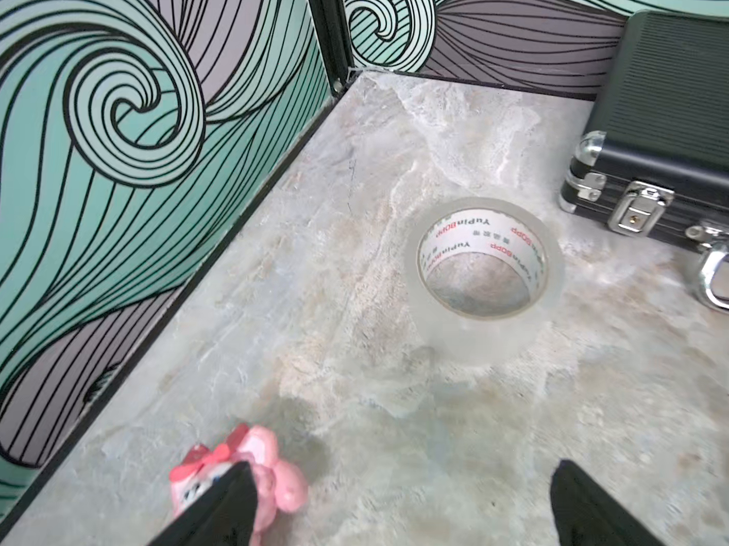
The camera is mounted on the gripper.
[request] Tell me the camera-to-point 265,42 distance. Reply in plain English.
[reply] Looks like 14.9 in.
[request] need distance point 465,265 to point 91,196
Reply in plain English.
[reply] 10.9 in
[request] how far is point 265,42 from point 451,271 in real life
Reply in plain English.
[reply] That's roughly 12.0 in.
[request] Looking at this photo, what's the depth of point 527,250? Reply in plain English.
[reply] Estimated at 8.7 in.
